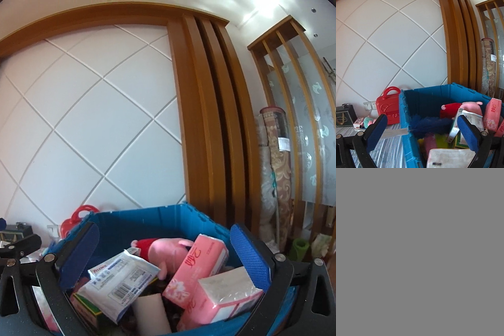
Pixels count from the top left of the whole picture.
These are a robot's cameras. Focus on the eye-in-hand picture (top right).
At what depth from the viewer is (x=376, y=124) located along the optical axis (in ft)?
0.265

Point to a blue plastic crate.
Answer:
(404, 140)

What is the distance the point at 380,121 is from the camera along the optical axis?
3.50 inches

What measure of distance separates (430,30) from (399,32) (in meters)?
0.307

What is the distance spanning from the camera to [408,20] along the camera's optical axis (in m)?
0.677

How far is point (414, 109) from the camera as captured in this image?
615 millimetres

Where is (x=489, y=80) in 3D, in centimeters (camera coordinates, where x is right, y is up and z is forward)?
(94.3, 6.4, 92.7)

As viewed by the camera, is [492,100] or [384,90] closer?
[492,100]

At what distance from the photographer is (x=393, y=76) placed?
0.747 metres

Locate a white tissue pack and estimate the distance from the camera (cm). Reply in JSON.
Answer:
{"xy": [449, 162], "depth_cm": 8.9}

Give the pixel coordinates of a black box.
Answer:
[343,116]

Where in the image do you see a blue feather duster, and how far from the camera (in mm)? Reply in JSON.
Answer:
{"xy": [427, 122], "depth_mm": 222}

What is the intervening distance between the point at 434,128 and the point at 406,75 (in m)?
0.617

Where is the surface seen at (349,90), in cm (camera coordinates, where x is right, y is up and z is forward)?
(-65.3, -4.5, 63.2)

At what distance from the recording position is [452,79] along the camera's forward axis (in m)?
0.808

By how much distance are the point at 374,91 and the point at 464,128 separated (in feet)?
2.551

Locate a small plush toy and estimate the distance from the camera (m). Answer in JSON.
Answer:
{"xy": [368, 120], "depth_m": 0.580}

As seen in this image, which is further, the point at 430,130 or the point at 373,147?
the point at 430,130

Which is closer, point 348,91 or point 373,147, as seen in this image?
point 373,147

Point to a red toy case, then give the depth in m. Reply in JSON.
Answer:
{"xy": [388, 106], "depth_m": 0.607}

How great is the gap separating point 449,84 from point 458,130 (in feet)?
1.620

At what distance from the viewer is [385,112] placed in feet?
1.986

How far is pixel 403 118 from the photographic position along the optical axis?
0.871 feet
